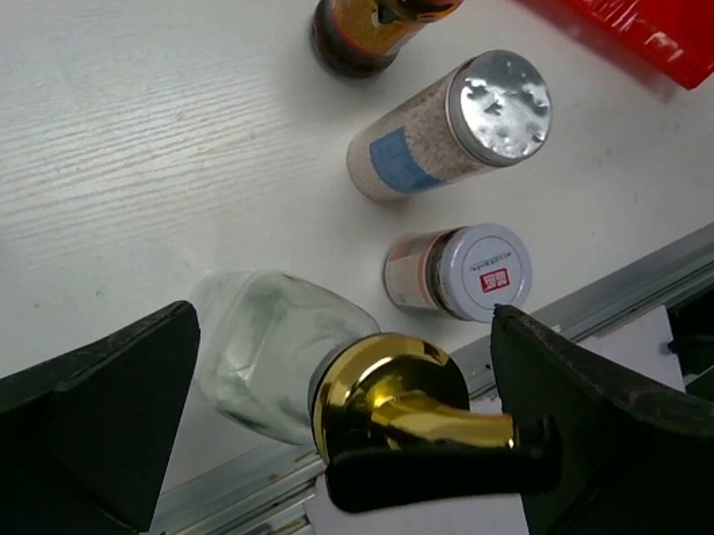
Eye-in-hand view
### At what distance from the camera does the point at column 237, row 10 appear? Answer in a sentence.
I'd say 14.2 inches.

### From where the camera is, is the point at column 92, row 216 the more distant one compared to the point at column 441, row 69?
nope

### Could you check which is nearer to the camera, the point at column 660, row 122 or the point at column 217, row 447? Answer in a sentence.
The closer one is the point at column 217, row 447.

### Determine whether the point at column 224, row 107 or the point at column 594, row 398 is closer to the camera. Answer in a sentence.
The nearer one is the point at column 594, row 398.

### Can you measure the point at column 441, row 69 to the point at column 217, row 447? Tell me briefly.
Roughly 12.9 inches in a straight line.

